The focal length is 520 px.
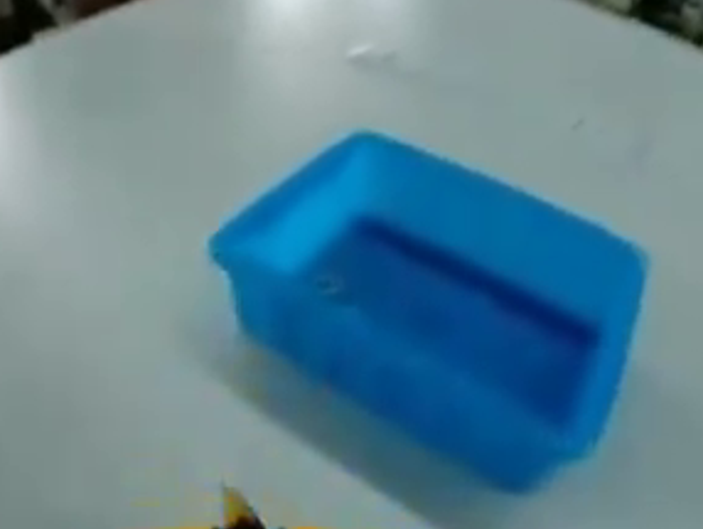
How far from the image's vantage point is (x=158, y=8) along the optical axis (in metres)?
0.658

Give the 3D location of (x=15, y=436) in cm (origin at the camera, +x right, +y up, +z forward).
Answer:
(-14.7, -7.9, 18.9)

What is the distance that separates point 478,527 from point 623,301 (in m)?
0.115

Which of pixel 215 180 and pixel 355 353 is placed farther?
pixel 215 180

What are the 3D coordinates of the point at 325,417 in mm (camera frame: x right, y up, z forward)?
(-10, -65, 215)

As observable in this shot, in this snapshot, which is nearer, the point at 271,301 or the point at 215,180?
the point at 271,301

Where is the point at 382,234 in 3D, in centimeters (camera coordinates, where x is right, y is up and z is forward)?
(1.8, 1.6, 29.4)

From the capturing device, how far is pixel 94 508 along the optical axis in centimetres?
17.2

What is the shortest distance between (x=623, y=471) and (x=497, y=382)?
7.5cm

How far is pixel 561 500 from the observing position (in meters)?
0.190

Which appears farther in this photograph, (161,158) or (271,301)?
(161,158)

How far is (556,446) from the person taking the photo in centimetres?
15.6

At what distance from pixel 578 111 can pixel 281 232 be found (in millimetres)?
347

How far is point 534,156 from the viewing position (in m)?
0.381

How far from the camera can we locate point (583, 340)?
24.8 centimetres

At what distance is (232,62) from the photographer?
491 millimetres

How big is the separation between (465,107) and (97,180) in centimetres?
30.6

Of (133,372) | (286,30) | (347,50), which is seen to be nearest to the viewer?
(133,372)

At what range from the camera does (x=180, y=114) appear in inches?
16.03

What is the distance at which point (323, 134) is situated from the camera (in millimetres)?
384

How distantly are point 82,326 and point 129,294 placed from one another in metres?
0.031

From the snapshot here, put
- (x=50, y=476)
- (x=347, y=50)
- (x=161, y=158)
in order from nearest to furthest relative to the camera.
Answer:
(x=50, y=476) < (x=161, y=158) < (x=347, y=50)

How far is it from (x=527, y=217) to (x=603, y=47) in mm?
522
